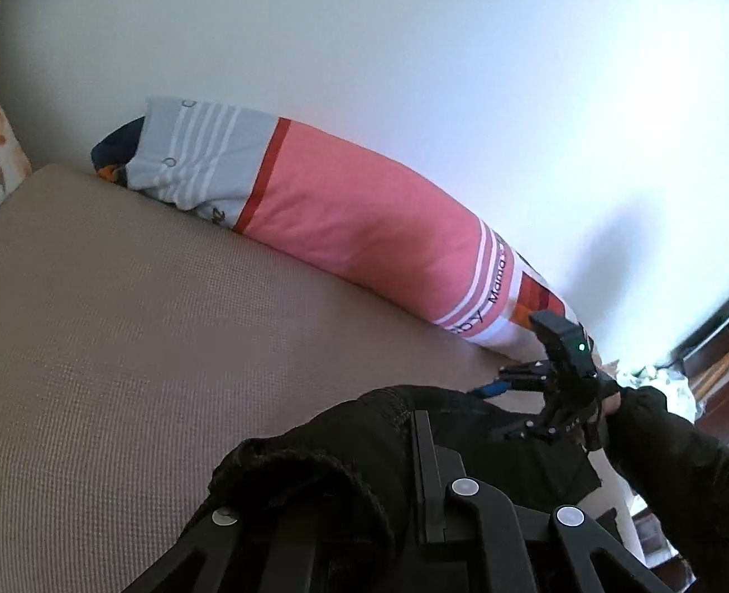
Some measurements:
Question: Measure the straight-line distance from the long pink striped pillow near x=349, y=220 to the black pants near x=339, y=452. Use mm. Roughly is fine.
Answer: About 314 mm

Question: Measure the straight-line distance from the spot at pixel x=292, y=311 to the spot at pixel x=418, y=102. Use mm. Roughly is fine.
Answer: About 278 mm

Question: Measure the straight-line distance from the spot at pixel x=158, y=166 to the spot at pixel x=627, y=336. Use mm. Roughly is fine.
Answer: About 1201 mm

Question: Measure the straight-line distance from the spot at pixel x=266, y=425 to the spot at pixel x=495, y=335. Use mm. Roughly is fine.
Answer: About 390 mm

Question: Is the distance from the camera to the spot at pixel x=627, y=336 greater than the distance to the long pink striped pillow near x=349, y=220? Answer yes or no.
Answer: Yes

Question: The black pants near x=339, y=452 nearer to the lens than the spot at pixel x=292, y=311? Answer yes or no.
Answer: Yes

